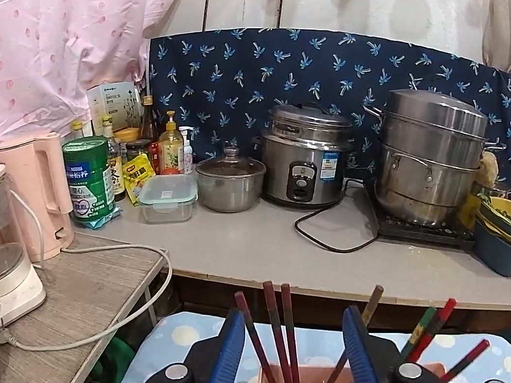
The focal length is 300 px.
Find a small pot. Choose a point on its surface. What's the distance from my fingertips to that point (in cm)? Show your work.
Where the fingertips would meet: pixel (292, 313), depth ≈ 13.1 cm
Small pot: pixel (230, 180), depth ≈ 72.1 cm
Ahead = object depth - fingertip depth = 72.1 - 13.1 = 59.0 cm
Right of the fingertips ≈ -15.2 cm
Down from the fingertips ≈ -17.2 cm
Distance = sqrt(ahead^2 + right^2 + down^2) = sqrt(59.0^2 + (-15.2)^2 + (-17.2)^2) = 63.3 cm
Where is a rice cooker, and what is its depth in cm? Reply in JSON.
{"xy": [306, 145], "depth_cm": 72.7}
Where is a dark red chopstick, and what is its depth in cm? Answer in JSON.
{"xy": [482, 345], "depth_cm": 19.0}
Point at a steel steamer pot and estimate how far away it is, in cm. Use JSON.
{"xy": [433, 140], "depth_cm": 59.9}
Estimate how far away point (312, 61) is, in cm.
86.0
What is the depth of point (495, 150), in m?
0.857
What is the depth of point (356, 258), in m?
0.646
